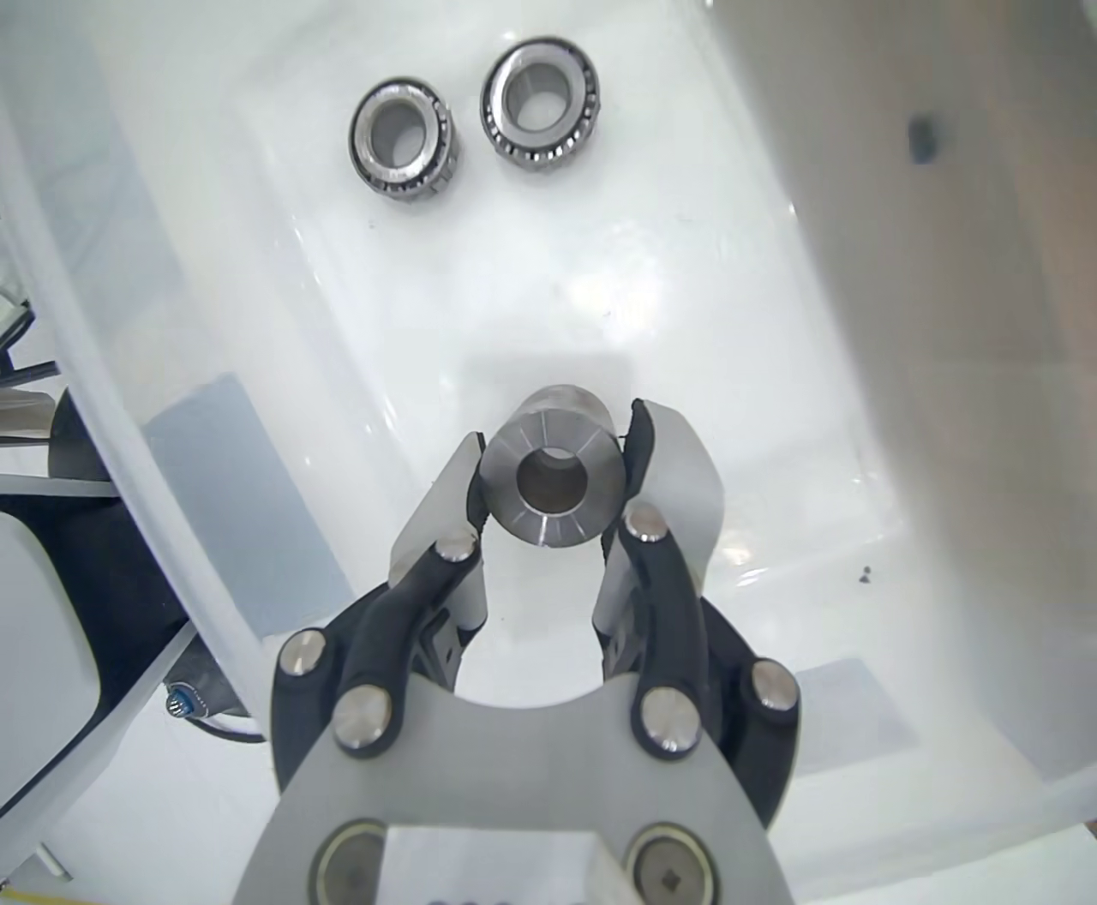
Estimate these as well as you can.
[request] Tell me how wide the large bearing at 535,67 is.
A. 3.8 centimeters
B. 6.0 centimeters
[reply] A.
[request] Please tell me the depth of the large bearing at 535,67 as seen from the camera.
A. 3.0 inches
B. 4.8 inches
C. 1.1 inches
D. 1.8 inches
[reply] B.
